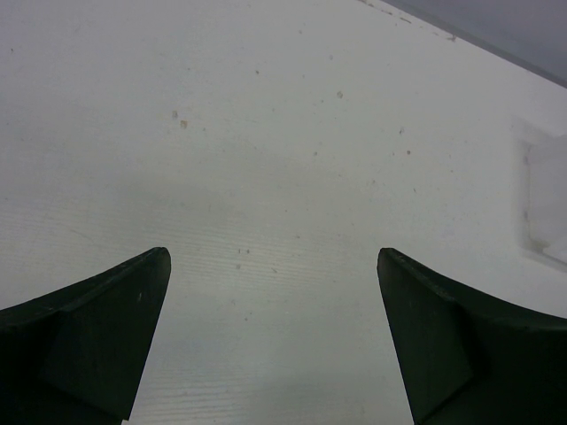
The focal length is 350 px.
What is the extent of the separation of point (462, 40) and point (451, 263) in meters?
0.336

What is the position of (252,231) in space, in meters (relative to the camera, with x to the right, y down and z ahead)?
(-0.033, 0.015, 0.316)

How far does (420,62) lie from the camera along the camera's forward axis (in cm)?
45.7

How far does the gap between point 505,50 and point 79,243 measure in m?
0.653

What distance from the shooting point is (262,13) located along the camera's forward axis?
371 mm

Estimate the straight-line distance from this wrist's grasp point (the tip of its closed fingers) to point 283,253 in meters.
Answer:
0.176

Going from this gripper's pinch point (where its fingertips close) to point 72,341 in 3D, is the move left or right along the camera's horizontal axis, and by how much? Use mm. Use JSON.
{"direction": "left", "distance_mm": 45}

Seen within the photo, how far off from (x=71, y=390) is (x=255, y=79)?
1.061 feet

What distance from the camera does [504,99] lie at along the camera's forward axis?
0.515 meters

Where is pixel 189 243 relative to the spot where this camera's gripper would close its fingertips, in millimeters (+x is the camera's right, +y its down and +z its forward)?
(-76, 0, 143)

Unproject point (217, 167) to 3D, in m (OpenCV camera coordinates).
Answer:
(-0.065, -0.043, 0.315)

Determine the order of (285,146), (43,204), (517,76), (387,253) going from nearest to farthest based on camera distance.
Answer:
(387,253), (43,204), (285,146), (517,76)

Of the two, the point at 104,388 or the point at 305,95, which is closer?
the point at 104,388

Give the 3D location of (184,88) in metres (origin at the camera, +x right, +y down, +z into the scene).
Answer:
(-0.097, -0.118, 0.318)

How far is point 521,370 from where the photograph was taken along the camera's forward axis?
59 mm

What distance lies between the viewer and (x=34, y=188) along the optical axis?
255 mm

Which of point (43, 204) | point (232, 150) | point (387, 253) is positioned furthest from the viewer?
point (232, 150)

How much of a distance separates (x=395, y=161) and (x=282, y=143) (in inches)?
5.66

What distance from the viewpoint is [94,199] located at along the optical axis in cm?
26.9

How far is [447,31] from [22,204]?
56.0 cm

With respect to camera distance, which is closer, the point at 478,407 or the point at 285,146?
the point at 478,407

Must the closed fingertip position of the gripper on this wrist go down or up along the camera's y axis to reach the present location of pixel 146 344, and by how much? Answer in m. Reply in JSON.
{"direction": "down", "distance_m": 0.024}

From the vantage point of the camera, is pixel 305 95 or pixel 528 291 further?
pixel 528 291

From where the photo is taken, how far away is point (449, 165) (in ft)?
1.443

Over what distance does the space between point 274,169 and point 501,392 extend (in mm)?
289

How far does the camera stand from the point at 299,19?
38.9cm

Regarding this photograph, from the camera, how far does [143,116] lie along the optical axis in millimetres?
298
